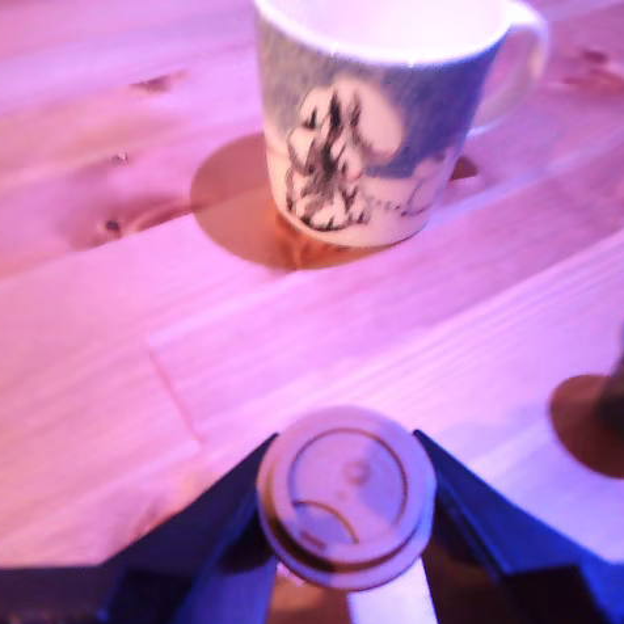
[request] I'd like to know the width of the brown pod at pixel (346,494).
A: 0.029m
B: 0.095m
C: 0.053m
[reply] A: 0.029m
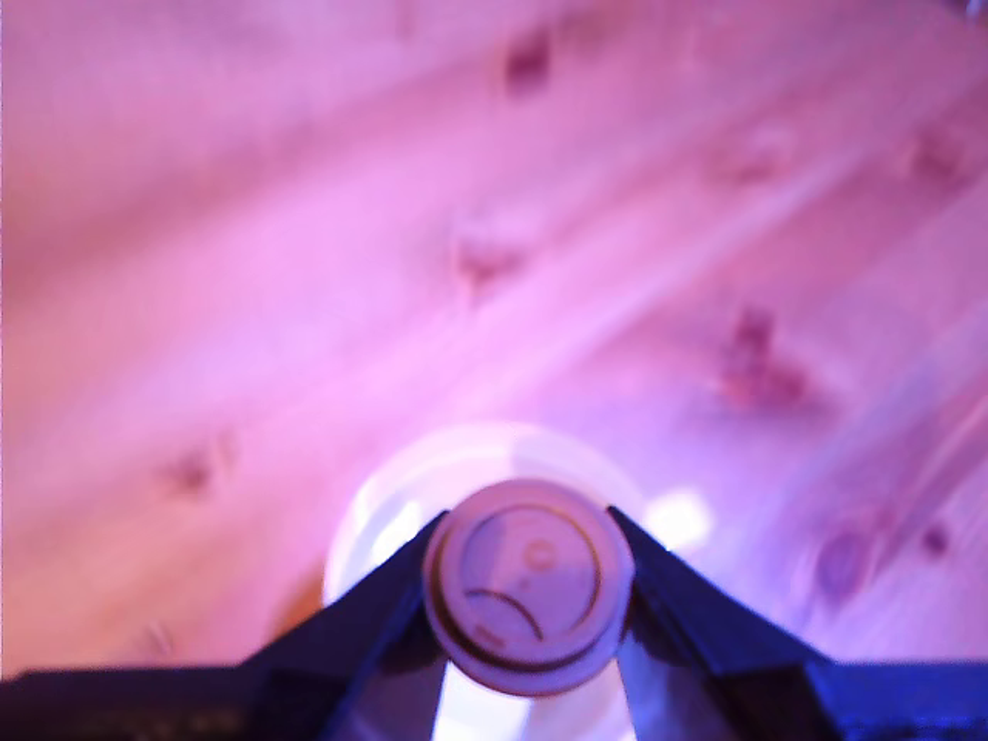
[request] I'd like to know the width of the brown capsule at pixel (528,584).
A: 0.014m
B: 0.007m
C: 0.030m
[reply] C: 0.030m
